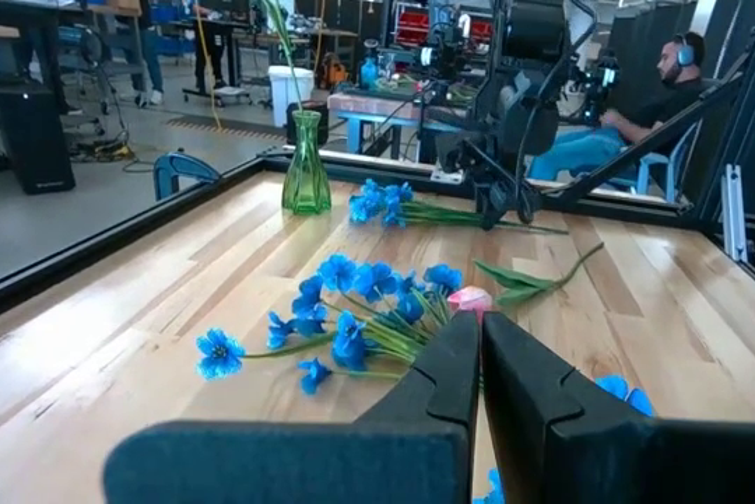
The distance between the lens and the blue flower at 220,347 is 29 cm.
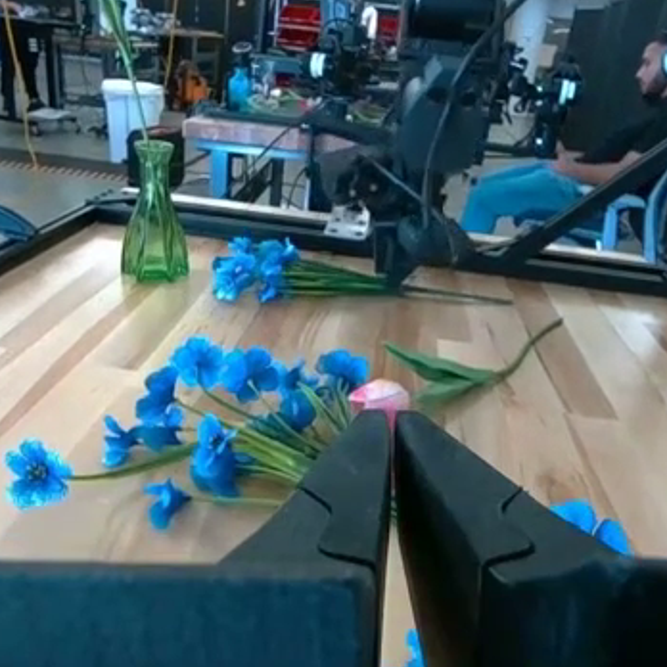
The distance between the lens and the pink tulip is 39 cm.
